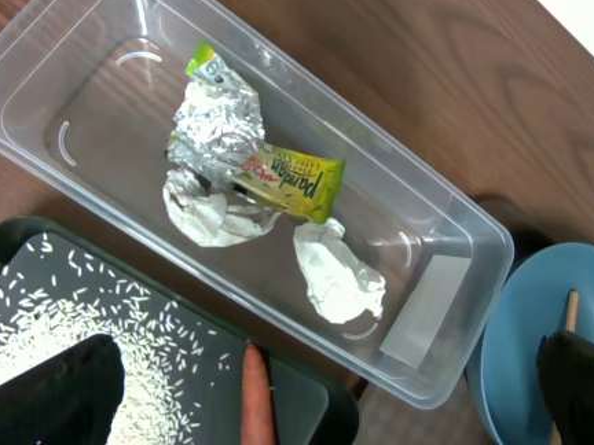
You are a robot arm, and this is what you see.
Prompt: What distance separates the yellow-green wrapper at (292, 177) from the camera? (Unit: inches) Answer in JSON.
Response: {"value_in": 12.7}

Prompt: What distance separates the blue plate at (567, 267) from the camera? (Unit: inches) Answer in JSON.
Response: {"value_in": 16.4}

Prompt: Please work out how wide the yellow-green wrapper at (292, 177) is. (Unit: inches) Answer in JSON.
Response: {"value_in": 2.7}

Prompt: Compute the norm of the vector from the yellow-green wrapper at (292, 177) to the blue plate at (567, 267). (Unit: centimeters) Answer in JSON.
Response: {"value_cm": 27.8}

